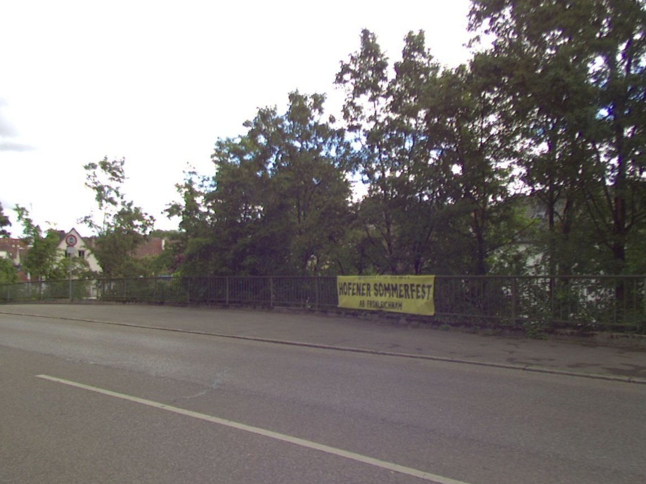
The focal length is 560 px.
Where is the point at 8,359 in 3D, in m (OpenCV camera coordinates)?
(-5.52, 1.99, 9.39)

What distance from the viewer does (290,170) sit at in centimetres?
2137

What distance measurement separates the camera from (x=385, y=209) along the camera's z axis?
715 inches

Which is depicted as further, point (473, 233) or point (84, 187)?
point (84, 187)

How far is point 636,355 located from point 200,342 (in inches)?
310

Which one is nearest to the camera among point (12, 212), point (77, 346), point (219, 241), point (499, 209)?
point (77, 346)

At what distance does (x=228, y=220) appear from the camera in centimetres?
2118

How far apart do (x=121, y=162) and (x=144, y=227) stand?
17.1 ft

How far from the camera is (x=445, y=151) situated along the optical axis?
711 inches

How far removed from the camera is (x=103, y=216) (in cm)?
3199

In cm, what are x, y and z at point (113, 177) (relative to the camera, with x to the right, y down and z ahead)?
(-1247, -373, 3259)

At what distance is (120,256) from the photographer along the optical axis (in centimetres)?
2913

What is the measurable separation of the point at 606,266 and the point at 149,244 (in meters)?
24.5

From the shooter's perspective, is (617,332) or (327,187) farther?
(327,187)

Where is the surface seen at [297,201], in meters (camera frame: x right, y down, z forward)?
(-1.00, -1.50, 21.44)

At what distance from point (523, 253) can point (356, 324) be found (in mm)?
6579

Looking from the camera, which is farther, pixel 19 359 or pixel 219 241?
pixel 219 241

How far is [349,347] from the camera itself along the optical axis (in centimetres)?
1038

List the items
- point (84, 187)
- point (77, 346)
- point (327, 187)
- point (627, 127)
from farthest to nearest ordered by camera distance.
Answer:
point (84, 187), point (327, 187), point (77, 346), point (627, 127)

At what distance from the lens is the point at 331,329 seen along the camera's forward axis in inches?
528

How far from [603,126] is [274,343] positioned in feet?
23.3

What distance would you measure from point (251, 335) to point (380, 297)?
4.11m

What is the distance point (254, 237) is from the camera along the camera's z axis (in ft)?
68.6
